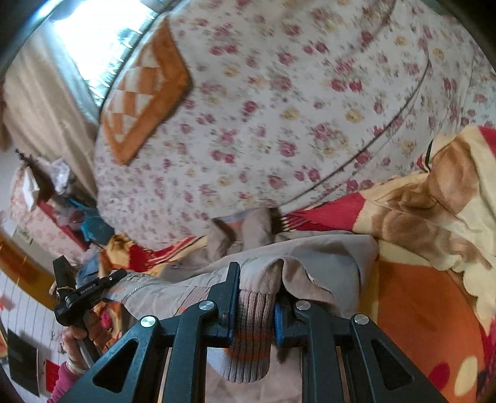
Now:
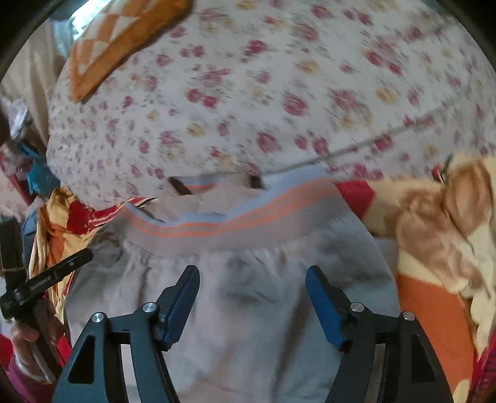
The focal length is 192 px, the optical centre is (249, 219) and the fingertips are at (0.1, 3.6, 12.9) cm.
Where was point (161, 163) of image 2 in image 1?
[204, 208]
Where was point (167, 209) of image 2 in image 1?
[214, 242]
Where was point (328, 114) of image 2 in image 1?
[313, 148]
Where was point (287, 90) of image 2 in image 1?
[279, 139]
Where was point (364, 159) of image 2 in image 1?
[351, 174]
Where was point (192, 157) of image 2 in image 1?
[226, 202]
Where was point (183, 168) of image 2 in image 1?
[221, 210]
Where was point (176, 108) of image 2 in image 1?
[206, 166]
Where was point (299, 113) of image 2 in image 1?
[292, 154]
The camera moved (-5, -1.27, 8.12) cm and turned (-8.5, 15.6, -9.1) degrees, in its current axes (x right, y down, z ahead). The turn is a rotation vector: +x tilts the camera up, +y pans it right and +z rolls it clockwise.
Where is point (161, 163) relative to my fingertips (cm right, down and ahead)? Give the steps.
In image 1: (204, 208)
Lens distortion: too large to triangulate
Depth by eye ≈ 29.3 cm
Right of the camera ≈ -15.0 cm
Down from the camera ≈ -9.6 cm
From the fingertips = (right, down, depth) - fingertips = (-15.0, -9.6, 29.3) - (0.1, 3.6, 12.9) = (-15.1, -13.2, 16.4) cm
Would closing now pinch that exact spot? no
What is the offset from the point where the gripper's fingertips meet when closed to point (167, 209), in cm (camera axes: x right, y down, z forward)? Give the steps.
In image 1: (214, 242)
Lens distortion: too large to triangulate
Depth by eye ≈ 26.4 cm
Right of the camera ≈ -12.0 cm
Down from the camera ≈ -1.4 cm
From the fingertips = (right, down, depth) - fingertips = (-12.0, -1.4, 26.4) - (0.1, 3.6, 12.9) = (-12.1, -5.0, 13.5) cm
Would closing now pinch that exact spot? no
